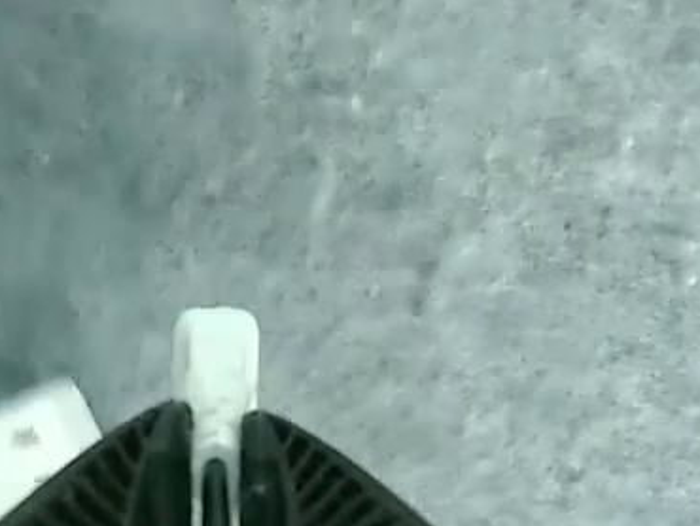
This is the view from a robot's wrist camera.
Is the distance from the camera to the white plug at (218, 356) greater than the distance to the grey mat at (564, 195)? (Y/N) N.
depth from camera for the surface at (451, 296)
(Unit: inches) 8.4 in.
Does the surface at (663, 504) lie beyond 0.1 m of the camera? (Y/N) Y.
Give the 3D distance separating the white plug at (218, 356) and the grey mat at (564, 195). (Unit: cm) 11.1 cm.
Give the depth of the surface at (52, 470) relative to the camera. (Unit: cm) 19.2 cm.
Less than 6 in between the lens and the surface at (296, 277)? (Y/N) N.
